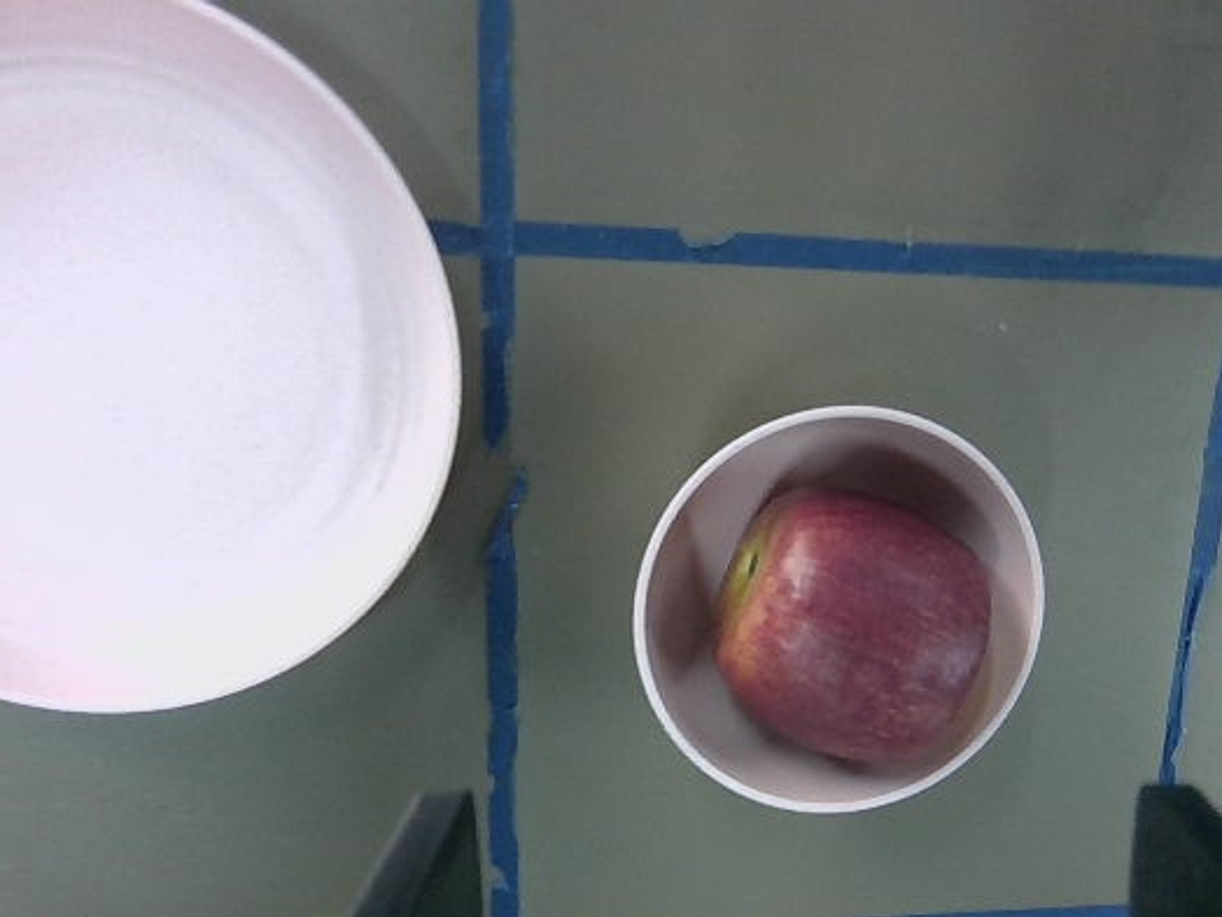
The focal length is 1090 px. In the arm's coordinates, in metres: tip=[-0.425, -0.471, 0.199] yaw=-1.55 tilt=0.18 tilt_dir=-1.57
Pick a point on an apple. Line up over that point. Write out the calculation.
Apple: at (854, 626)
Spot straight below the gripper: (674, 571)
Gap right in the image ≈ 0.044 m
Gap up in the image ≈ -0.008 m
Image right, in the arm's axes = (cos(yaw), sin(yaw)) = (cos(-1.55), sin(-1.55)) = (0.021, -1.000)
Image up, in the arm's axes = (-sin(yaw), cos(yaw)) = (1.000, 0.021)
Move = gap right × image right + gap up × image up = 0.044 × (0.021, -1.000) + (-0.008) × (1.000, 0.021) = (-0.007, -0.044) m
Target = tip + move = (-0.425, -0.471) + (-0.007, -0.044) = (-0.432, -0.515) m
Distance to move = √((-0.007)² + (-0.044)²) = 0.045 m
Lined up to begin with (within 0.02 m)? 0.045 ≥ 0.02, so no
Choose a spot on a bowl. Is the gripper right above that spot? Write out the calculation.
Bowl: at (658, 675)
Spot straight below the gripper: (674, 571)
Gap right in the image ≈ -0.008 m
Gap up in the image ≈ -0.026 m
Image right, in the arm's axes = (cos(yaw), sin(yaw)) = (cos(-1.55), sin(-1.55)) = (0.021, -1.000)
Image up, in the arm's axes = (-sin(yaw), cos(yaw)) = (1.000, 0.021)
Move = gap right × image right + gap up × image up = -0.008 × (0.021, -1.000) + (-0.026) × (1.000, 0.021) = (-0.026, 0.007) m
Target = tip + move = (-0.425, -0.471) + (-0.026, 0.007) = (-0.451, -0.464) m
Distance to move = √((-0.026)² + 0.007²) = 0.027 m
Lined up (within 0.02 m)? 0.027 ≥ 0.02, so no
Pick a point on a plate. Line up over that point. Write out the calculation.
Plate: at (169, 351)
Spot straight below the gripper: (674, 571)
Gap right in the image ≈ -0.142 m
Gap up in the image ≈ 0.067 m
Image right, in the arm's axes = (cos(yaw), sin(yaw)) = (cos(-1.55), sin(-1.55)) = (0.021, -1.000)
Image up, in the arm's axes = (-sin(yaw), cos(yaw)) = (1.000, 0.021)
Move = gap right × image right + gap up × image up = -0.142 × (0.021, -1.000) + 0.067 × (1.000, 0.021) = (0.064, 0.143) m
Target = tip + move = (-0.425, -0.471) + (0.064, 0.143) = (-0.361, -0.328) m
Distance to move = √(0.064² + 0.143²) = 0.157 m
Lined up to begin with (within 0.02 m)? 0.157 ≥ 0.02, so no
